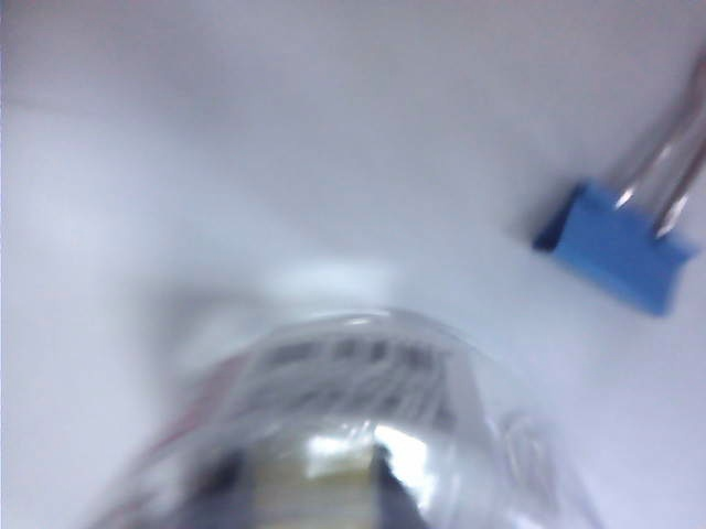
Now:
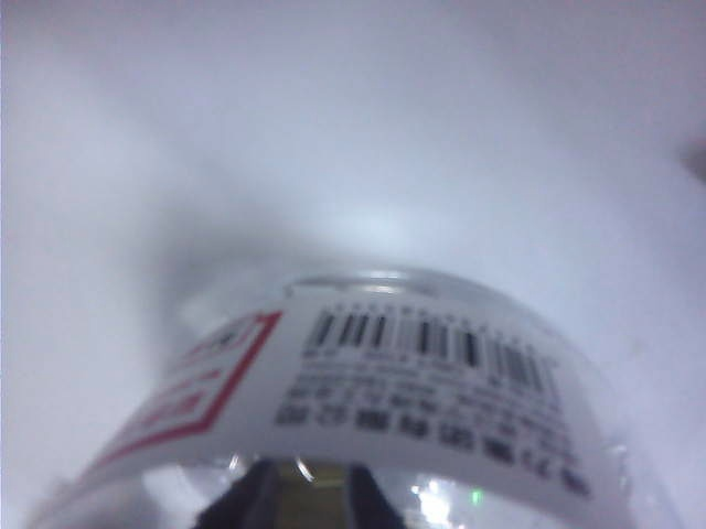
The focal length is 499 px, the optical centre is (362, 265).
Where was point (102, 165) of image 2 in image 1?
[76, 281]
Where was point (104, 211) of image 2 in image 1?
[79, 313]
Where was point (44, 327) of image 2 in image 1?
[37, 408]
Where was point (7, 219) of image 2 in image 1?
[7, 327]
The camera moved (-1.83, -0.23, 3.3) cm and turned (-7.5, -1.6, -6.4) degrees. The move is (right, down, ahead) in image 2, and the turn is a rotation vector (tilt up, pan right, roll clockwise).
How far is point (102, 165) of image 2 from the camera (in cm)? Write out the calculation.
In image 1: (76, 281)
Lens distortion: small
Corrected for the turn = (76, 281) rotated by (7.5, 1.6, 6.4) degrees = (96, 185)
Shift in y = 185 - 165 = 20 px
Pixels from centre = 185 - 265 = -80 px
Depth = (focal length × move down - pixels from centre × move ahead) / shift = (499 × (-0.23) - (-80) × 3.3) / 20 = (-114.77 - (-264)) / 20 = 149.23 / 20 = 7.5 cm
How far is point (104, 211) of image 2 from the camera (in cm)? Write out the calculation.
In image 1: (79, 313)
Lens distortion: small
Corrected for the turn = (79, 313) rotated by (7.5, 1.6, 6.4) degrees = (97, 217)
Shift in x = 97 - 104 = -7 px, too small to triangulate
Depth ≈ 8.6 cm
